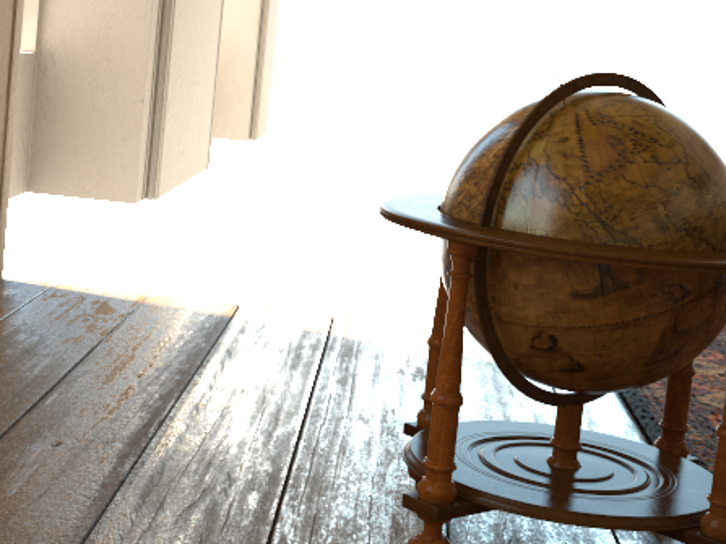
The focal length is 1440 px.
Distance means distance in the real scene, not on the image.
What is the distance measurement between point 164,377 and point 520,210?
241cm

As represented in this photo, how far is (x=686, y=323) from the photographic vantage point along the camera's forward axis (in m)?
4.11

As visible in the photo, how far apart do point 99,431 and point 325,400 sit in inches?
44.6

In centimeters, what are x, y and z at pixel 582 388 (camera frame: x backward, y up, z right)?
(-430, -34, 63)

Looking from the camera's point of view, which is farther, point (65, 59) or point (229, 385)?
point (65, 59)

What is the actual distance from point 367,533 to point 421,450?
299 millimetres

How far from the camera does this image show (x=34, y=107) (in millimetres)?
11441

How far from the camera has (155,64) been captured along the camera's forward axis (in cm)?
1164

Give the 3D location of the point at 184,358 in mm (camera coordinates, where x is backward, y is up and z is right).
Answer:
(-6397, -381, -794)

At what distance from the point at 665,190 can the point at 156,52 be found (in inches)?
322

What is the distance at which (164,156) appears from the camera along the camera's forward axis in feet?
40.0

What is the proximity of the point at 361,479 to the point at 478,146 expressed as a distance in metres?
1.31

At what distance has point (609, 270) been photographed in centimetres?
398

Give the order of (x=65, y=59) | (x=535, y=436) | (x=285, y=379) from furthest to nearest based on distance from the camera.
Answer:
(x=65, y=59) → (x=285, y=379) → (x=535, y=436)

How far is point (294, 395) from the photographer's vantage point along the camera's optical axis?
597 centimetres

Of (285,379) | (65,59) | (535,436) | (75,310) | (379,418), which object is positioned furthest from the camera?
(65,59)

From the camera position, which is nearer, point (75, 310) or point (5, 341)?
point (5, 341)

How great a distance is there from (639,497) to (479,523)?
572 mm

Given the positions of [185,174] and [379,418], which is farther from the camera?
[185,174]

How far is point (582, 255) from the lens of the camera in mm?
3812

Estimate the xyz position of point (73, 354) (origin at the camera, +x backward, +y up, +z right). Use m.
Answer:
(-6.22, -0.36, -1.26)

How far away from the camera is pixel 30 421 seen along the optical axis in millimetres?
5151

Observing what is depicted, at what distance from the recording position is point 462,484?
4.21 m
